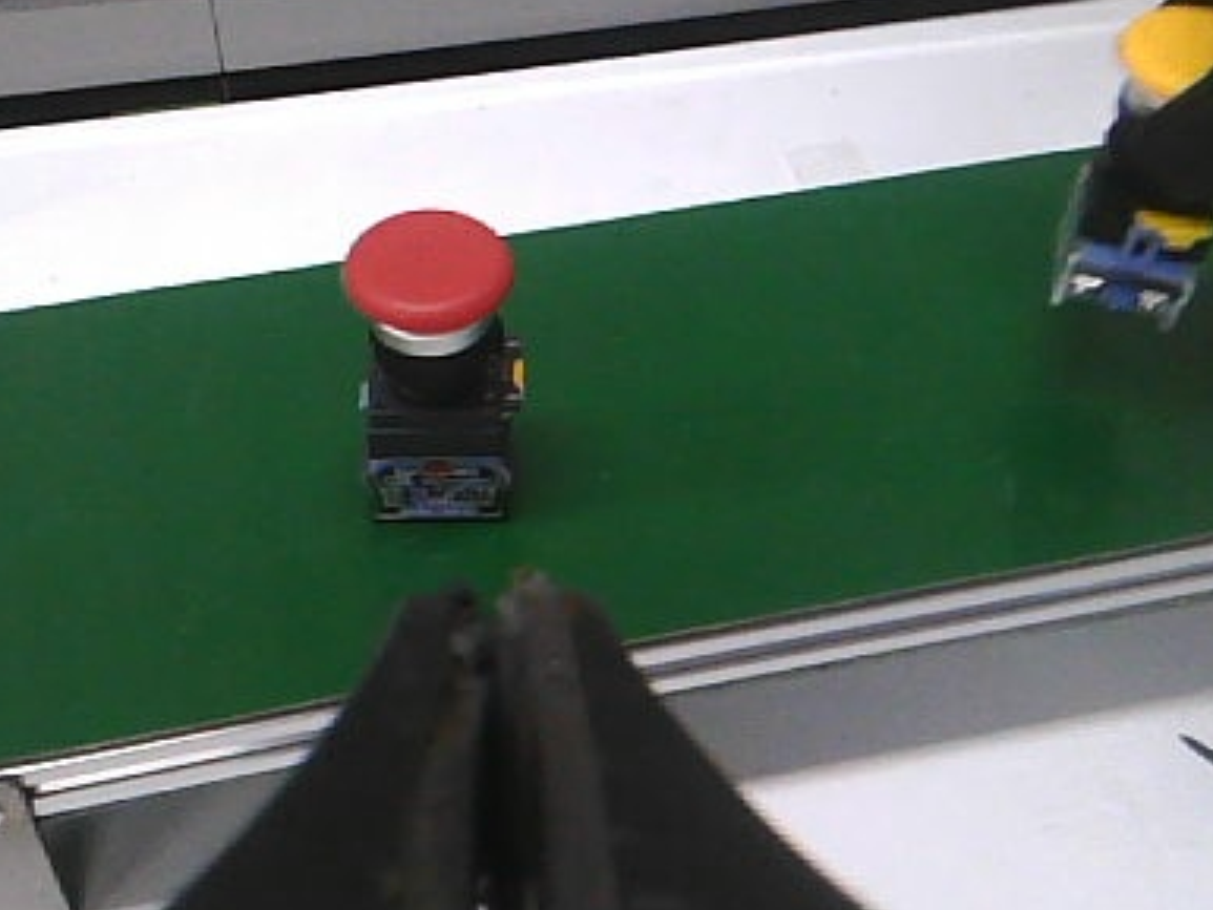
Question: Sorting detections by x descending, would the yellow button located at [1170, 48] come before or after an object sitting exactly at the image centre? Return JSON.
Answer: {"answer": "before"}

Question: Swinging the camera left or right would put the yellow button located at [1170, 48] farther from the centre of view. Which is it? Return JSON.
Answer: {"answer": "left"}

